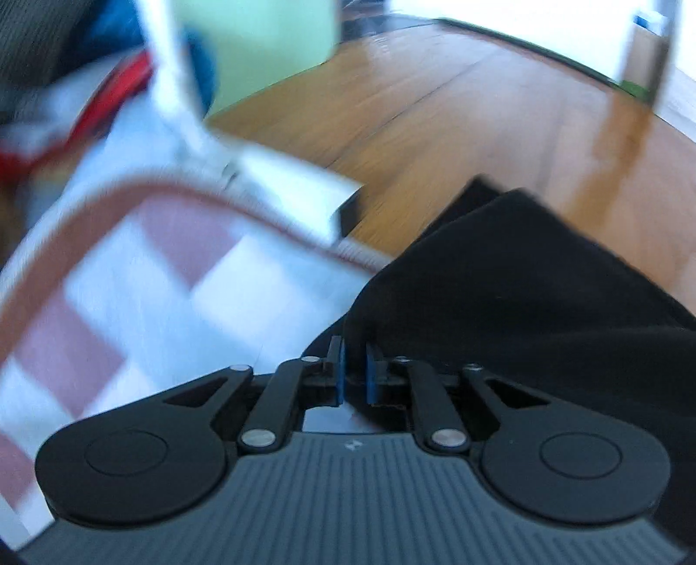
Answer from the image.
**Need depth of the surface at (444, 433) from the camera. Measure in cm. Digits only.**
6.3

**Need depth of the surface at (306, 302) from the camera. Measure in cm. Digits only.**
22.6

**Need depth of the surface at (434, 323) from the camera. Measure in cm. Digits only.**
18.4

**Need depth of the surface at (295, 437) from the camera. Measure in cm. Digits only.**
6.4

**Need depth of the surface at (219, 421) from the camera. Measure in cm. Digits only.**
6.8

